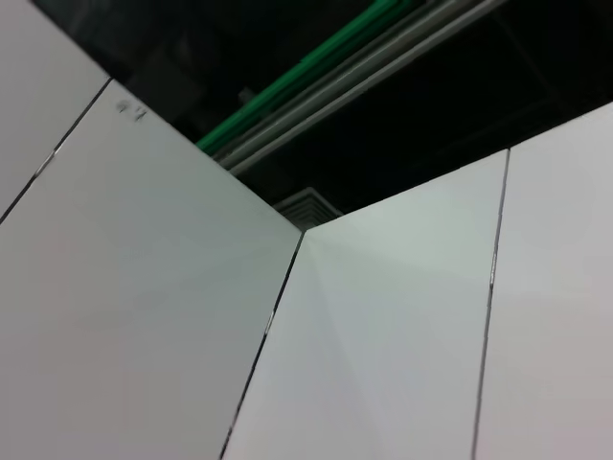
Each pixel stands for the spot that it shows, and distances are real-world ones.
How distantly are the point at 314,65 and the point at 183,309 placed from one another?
1.36m

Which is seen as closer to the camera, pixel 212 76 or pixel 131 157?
pixel 131 157

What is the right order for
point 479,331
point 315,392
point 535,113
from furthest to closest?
point 535,113
point 315,392
point 479,331

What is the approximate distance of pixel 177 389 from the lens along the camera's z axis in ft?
2.51

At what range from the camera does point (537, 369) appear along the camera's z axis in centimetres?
52.5

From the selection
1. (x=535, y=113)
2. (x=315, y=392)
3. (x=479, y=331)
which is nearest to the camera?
(x=479, y=331)

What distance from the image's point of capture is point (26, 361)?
0.65 meters

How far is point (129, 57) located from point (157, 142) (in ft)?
5.47

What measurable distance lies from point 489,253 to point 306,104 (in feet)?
4.77

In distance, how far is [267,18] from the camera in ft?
6.74

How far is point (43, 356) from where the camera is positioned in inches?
26.26

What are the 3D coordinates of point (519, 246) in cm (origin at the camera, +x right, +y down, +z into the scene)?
(22.2, 1.6, 62.8)

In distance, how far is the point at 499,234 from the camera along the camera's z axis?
660 millimetres

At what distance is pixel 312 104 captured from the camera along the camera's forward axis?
79.32 inches

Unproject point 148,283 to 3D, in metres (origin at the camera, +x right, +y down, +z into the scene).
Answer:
(-0.219, 0.069, 0.778)

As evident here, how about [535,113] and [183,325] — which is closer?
[183,325]

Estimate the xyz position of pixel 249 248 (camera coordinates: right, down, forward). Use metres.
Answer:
(-0.099, 0.027, 0.906)

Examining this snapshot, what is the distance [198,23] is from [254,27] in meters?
0.22

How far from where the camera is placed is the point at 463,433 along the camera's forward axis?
542 mm

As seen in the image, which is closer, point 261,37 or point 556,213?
point 556,213

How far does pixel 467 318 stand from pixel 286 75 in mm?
1603

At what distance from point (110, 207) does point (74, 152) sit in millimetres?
82

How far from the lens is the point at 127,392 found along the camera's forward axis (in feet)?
2.36
